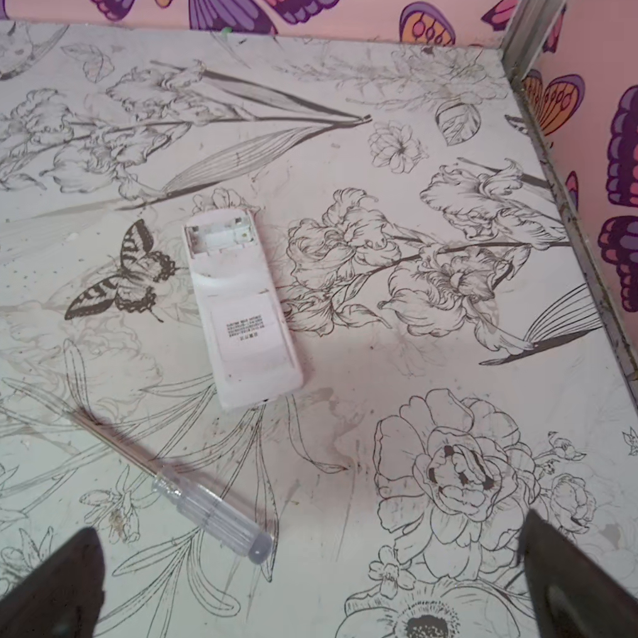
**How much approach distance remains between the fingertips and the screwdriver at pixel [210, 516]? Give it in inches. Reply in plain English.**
Counting only the direction the gripper points, the screwdriver at pixel [210, 516] is ahead of the jaw tips by 3.9 in.

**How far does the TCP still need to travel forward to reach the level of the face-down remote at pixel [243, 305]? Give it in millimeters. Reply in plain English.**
In the gripper's forward direction, the gap from the tips to the face-down remote at pixel [243, 305] measures 201 mm.

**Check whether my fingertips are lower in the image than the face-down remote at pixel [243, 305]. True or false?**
True.

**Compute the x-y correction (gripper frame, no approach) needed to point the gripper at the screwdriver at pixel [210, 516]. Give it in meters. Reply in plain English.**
To center the screwdriver at pixel [210, 516] on the tool axis, the gripper moves 0.054 m left and 0.112 m down.

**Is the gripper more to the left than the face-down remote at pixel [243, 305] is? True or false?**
false

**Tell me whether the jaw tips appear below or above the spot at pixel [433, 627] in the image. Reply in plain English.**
The jaw tips appear above the spot at pixel [433, 627] in the image.

